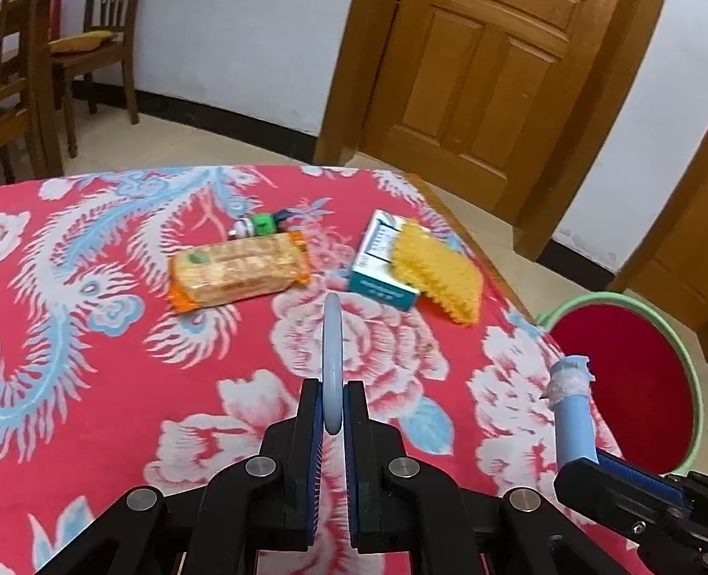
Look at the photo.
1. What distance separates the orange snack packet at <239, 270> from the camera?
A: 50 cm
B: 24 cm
B
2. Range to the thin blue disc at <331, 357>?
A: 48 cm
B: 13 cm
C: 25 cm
B
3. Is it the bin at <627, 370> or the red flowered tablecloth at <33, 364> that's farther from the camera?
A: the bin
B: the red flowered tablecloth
A
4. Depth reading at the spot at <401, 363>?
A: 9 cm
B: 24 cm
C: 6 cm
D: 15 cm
B
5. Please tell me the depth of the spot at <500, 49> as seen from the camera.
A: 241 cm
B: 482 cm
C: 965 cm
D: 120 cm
D
